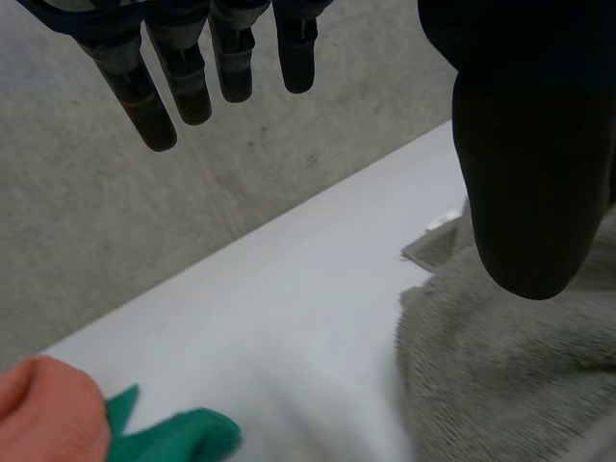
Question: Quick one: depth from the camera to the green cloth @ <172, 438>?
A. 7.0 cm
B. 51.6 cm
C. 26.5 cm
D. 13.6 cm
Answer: C

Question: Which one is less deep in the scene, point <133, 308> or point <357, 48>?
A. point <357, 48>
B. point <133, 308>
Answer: B

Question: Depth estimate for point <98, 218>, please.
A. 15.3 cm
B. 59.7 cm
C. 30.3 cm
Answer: B

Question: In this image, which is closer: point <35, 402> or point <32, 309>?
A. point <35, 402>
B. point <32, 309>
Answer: A

